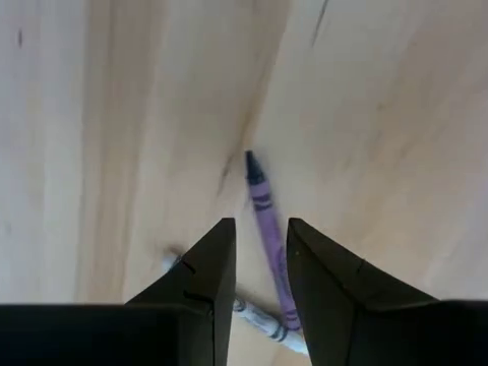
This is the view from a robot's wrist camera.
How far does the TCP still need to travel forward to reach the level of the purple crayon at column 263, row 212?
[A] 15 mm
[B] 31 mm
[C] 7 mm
[B] 31 mm
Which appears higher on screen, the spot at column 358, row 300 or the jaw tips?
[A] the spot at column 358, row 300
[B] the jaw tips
[B] the jaw tips
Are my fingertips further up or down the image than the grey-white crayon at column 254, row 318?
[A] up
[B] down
[A] up
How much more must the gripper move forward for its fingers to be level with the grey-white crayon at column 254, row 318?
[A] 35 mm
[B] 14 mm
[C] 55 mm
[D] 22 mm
[A] 35 mm
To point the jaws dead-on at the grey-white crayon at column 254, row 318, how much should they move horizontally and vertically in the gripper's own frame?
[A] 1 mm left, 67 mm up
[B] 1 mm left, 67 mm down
[B] 1 mm left, 67 mm down
